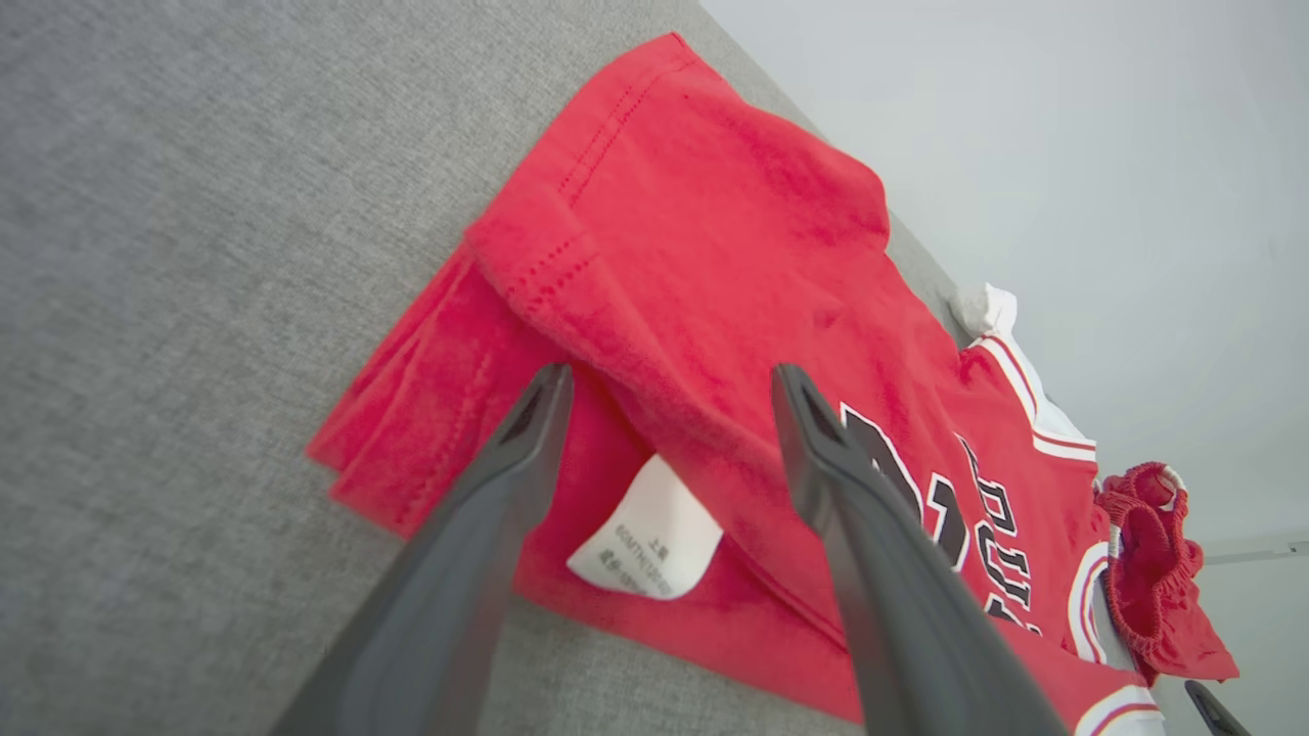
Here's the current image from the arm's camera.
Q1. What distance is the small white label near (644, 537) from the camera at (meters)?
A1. Approximately 0.099 m

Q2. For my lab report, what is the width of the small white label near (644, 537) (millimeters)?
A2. Approximately 23 mm

